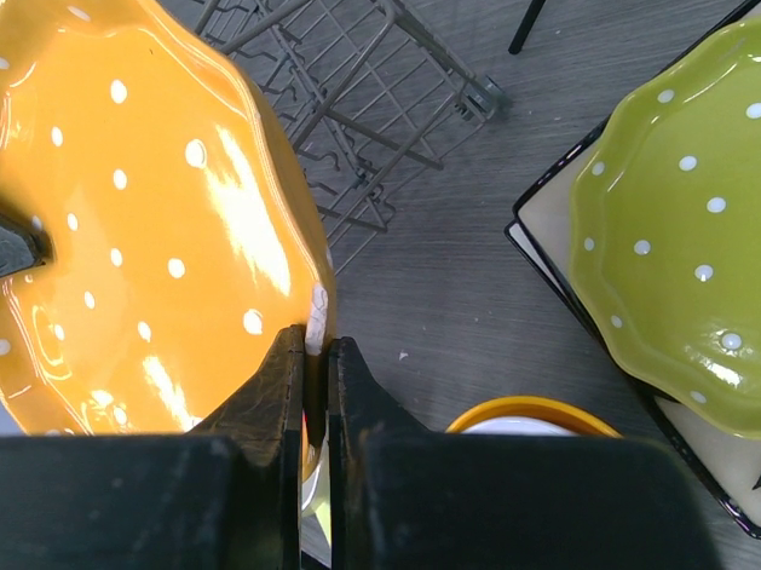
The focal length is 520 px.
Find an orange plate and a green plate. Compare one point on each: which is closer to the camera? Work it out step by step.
Orange plate: at (117, 140), depth: about 17.5 cm
Green plate: at (705, 262), depth: about 25.5 cm
Compare the depths: 17.5 < 25.5
Closer to the camera: orange plate
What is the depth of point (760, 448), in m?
0.240
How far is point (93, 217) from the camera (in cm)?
19.2
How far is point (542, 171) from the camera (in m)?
0.360
